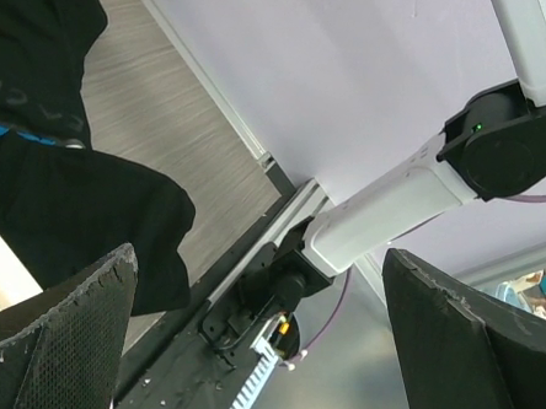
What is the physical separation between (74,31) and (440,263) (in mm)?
691

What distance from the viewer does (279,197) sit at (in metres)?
0.81

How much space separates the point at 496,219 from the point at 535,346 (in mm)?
787

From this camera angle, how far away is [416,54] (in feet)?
2.37

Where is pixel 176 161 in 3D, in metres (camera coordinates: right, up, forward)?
(-0.134, 0.060, 0.670)

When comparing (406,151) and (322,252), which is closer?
(322,252)

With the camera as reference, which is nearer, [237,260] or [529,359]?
[529,359]

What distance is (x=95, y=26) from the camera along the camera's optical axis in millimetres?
626

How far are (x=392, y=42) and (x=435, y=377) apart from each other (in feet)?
2.30

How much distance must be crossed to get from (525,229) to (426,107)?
0.26 meters

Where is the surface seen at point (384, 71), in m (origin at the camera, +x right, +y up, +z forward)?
(0.175, 0.209, 0.754)

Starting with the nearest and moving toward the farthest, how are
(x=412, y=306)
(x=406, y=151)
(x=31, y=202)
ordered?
(x=412, y=306) < (x=31, y=202) < (x=406, y=151)

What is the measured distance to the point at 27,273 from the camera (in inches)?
8.49

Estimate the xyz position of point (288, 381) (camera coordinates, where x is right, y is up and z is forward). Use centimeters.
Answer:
(2.1, -23.5, 64.5)

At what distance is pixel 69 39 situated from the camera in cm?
56.7

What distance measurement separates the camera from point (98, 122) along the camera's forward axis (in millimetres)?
601

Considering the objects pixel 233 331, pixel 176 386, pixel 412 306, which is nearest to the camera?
pixel 412 306

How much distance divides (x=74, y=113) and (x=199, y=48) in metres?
0.40

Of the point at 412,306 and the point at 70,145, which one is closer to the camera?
the point at 412,306

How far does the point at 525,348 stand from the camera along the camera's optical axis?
2.79 inches

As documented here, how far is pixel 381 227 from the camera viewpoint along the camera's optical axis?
480mm

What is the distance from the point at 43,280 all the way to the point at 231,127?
0.45 m

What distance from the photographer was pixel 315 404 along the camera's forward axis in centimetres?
66.3
